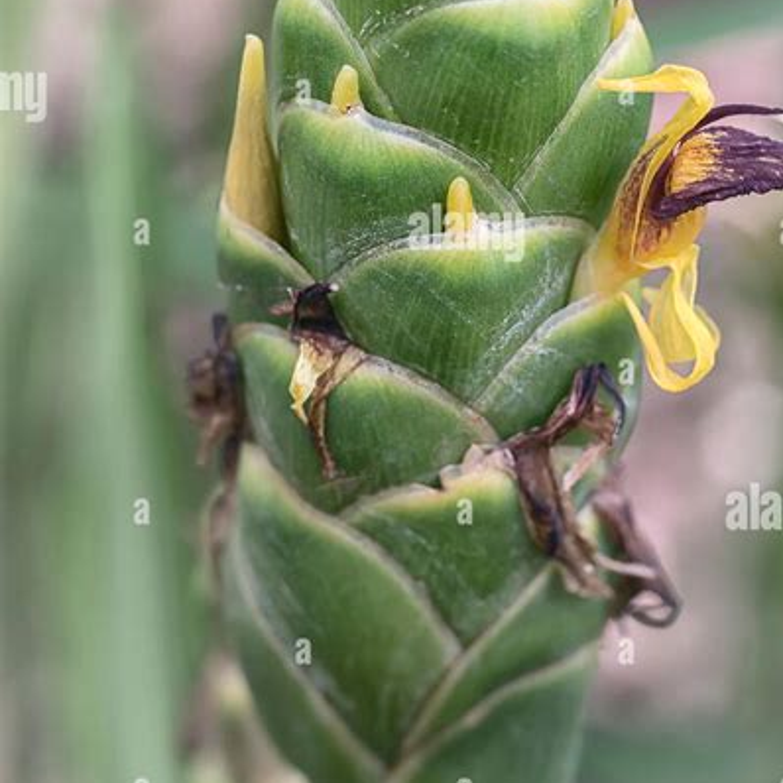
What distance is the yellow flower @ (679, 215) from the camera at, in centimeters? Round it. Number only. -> 14
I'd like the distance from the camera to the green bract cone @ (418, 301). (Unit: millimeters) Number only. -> 143
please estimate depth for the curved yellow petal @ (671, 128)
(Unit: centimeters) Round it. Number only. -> 14
